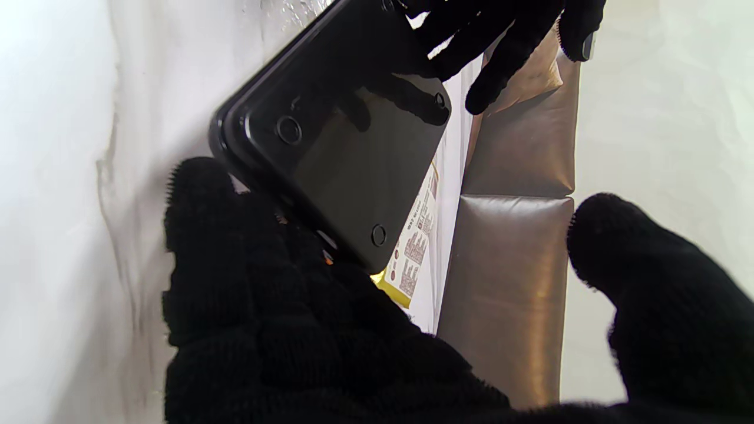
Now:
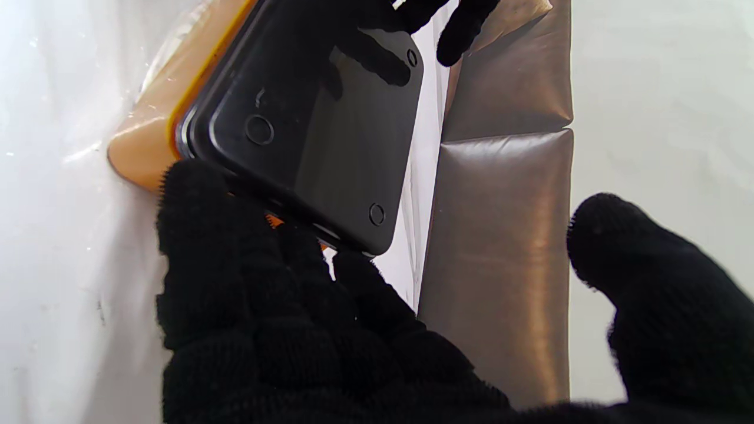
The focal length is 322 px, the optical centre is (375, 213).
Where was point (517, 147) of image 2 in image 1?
[526, 208]
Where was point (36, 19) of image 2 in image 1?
hidden
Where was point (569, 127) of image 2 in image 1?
[571, 196]
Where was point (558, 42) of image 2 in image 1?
[566, 118]
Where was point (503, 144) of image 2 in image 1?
[515, 203]
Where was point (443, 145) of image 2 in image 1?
[462, 196]
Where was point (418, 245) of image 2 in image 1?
[439, 285]
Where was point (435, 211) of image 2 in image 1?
[453, 255]
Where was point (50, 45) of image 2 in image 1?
hidden
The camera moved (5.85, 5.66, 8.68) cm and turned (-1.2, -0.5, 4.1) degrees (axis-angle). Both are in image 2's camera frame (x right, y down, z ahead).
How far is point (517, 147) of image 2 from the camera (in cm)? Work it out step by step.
In image 1: (526, 208)
Lens distortion: small
Corrected for the turn = (526, 208) rotated by (1.2, 0.5, -4.1) degrees = (529, 190)
Disparity in y = 190 - 147 = 43 px
Pixels from centre = 190 - 213 = -23 px
Depth = (focal length · move down - pixels from centre · move ahead) / disparity = (322 · 5.66 - (-23) · 8.68) / 43 = (1822.52 - (-199.64)) / 43 = 2022.16 / 43 = 47.0 cm
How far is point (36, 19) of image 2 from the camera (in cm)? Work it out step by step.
In image 1: hidden, so can't triangulate
Depth ≈ 13.5 cm
